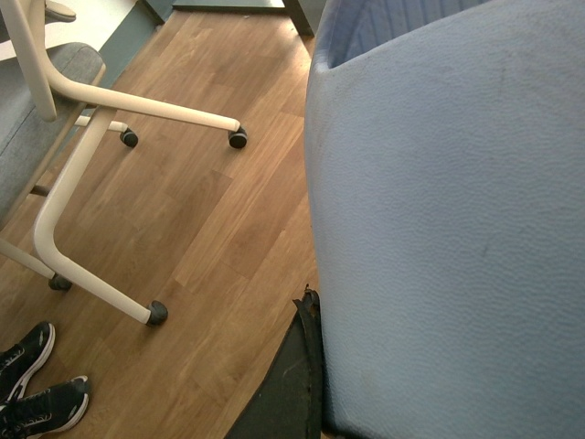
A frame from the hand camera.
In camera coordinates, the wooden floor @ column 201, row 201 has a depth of 34.8 inches.
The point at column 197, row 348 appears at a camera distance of 27.5 inches.
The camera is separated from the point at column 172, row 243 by 33.8 inches.
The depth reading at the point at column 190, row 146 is 40.0 inches.
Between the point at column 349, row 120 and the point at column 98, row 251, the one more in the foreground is the point at column 349, row 120.
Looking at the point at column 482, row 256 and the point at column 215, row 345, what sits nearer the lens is the point at column 482, row 256.
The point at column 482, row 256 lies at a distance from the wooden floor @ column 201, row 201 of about 33.9 inches.
